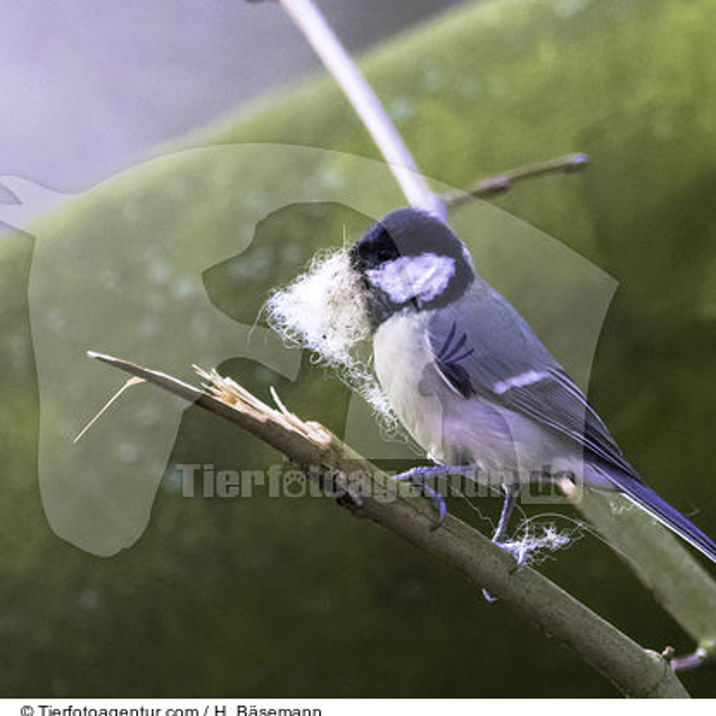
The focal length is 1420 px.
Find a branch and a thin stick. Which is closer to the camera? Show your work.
Branch: at (421, 533), depth ~ 33.5 cm
Thin stick: at (515, 178), depth ~ 40.6 cm
Depths: 33.5 < 40.6
Answer: branch
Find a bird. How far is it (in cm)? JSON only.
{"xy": [485, 376], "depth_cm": 39.1}
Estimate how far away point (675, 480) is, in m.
0.47
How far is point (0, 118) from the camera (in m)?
0.50
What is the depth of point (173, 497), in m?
0.47
